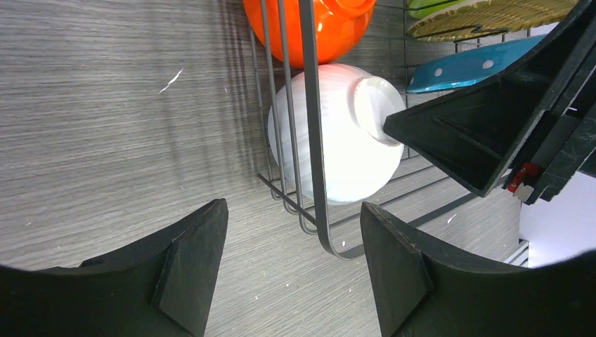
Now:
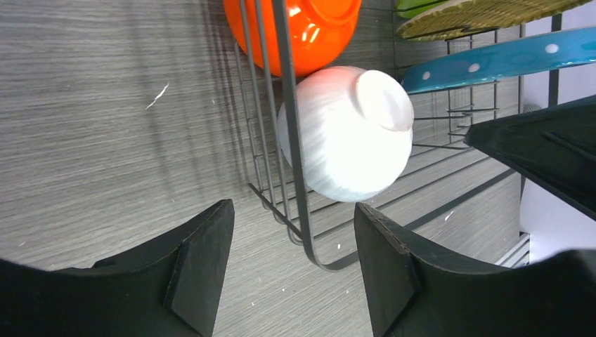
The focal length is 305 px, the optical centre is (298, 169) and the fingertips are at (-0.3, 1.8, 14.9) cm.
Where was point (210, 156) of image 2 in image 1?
[220, 145]
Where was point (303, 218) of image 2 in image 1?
[320, 206]
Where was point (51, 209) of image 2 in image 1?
[60, 189]
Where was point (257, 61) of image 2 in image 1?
[274, 50]
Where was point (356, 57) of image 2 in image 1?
[366, 54]
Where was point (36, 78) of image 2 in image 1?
[52, 55]
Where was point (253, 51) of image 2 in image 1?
[269, 39]
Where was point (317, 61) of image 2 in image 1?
[334, 50]
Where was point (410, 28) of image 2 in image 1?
[422, 27]
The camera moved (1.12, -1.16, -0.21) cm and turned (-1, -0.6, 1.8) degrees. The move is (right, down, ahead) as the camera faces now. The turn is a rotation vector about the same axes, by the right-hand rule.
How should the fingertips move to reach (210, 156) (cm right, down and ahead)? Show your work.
Match in image 1: (220, 145)
Lens distortion: small
Corrected for the turn = (220, 145) rotated by (1, 0.6, -1.8) degrees = (222, 142)
Shift in y = 142 - 156 = -14 px
Pixels from centre = 142 - 169 = -27 px
Depth = (focal length × move down - pixels from centre × move ahead) / shift = (305 × (-1.16) - (-27) × (-0.21)) / (-14) = (-353.8 - 5.67) / (-14) = -359.47 / (-14) = 25.7 cm
Right of the camera = (x - centre x) × depth / focal length = (210 - 298) × 25.7 / 305 = -7.4 cm
Down from the camera = (y - centre y) × depth / focal length = (156 - 169) × 25.7 / 305 = -1.1 cm
Offset = (right, down, depth) - fingertips = (-7.4, -1.1, 25.7) - (-0.3, 1.8, 14.9) = (-7.1, -2.9, 10.8) cm
Between the fingers? no
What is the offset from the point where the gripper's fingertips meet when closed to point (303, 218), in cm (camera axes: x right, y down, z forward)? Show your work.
Match in image 1: (320, 206)
Lens distortion: small
Corrected for the turn = (320, 206) rotated by (1, 0.6, -1.8) degrees = (324, 200)
Shift in x = 324 - 303 = 21 px
Pixels from centre = 324 - 298 = 26 px
Depth = (focal length × move right - pixels from centre × move ahead) / shift = (305 × 1.12 - 26 × (-0.21)) / 21 = (341.6 - (-5.46)) / 21 = 347.06 / 21 = 16.5 cm
Right of the camera = (x - centre x) × depth / focal length = (303 - 298) × 16.5 / 305 = 0.3 cm
Down from the camera = (y - centre y) × depth / focal length = (218 - 169) × 16.5 / 305 = 2.7 cm
Offset = (right, down, depth) - fingertips = (0.3, 2.7, 16.5) - (-0.3, 1.8, 14.9) = (0.6, 0.9, 1.6) cm
Between the fingers? maybe
